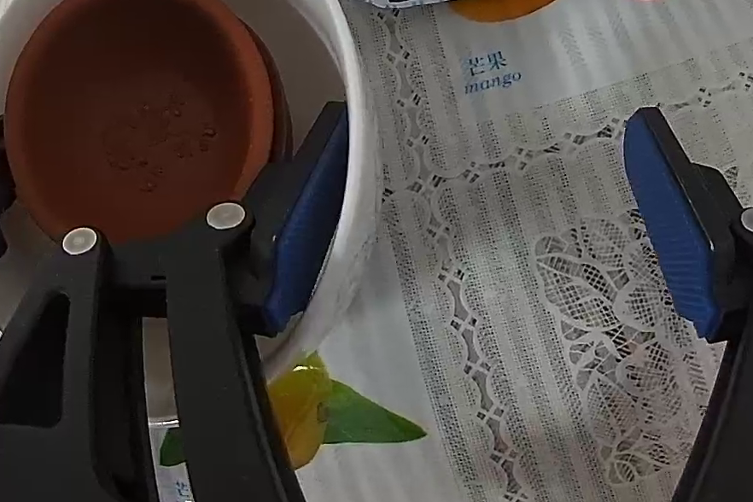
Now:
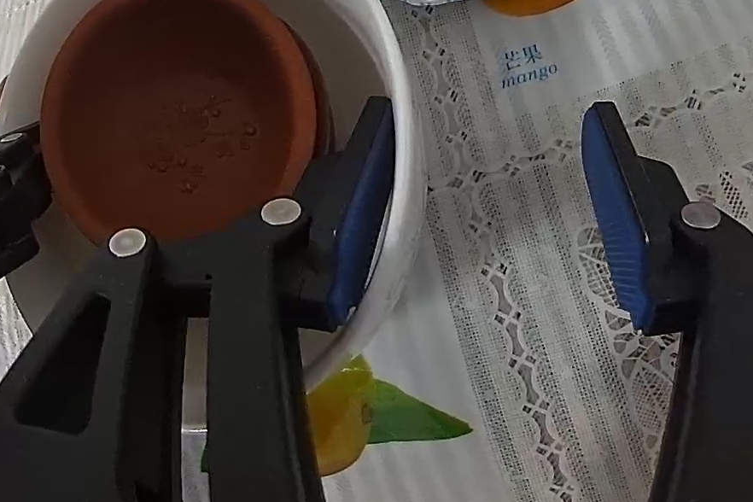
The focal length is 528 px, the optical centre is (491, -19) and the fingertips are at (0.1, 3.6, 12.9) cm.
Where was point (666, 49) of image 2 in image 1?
[632, 61]
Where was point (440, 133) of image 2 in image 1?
[401, 136]
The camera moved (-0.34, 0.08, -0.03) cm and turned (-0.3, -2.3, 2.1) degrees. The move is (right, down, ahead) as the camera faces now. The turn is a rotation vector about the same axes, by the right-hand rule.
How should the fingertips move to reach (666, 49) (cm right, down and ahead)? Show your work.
Same point in image 1: (632, 61)
Lens distortion: small
With the camera's turn undone = (632, 61) rotated by (0.3, 2.3, -2.1) degrees = (658, 53)
Parallax in x = 658 - 666 = -8 px, too small to triangulate
Depth ≈ 14.8 cm
Right of the camera ≈ 5.1 cm
Down from the camera ≈ 2.0 cm
From the fingertips = (right, down, depth) - fingertips = (5.1, 2.0, 14.8) - (0.1, 3.6, 12.9) = (5.0, -1.6, 1.9) cm
Between the fingers? no
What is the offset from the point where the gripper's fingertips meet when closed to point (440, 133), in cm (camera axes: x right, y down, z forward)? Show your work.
Same point in image 1: (401, 136)
Lens distortion: too large to triangulate
Depth ≈ 14.4 cm
Right of the camera ≈ -1.4 cm
Down from the camera ≈ 4.3 cm
From the fingertips = (right, down, depth) - fingertips = (-1.4, 4.3, 14.4) - (0.1, 3.6, 12.9) = (-1.5, 0.7, 1.5) cm
Between the fingers? maybe
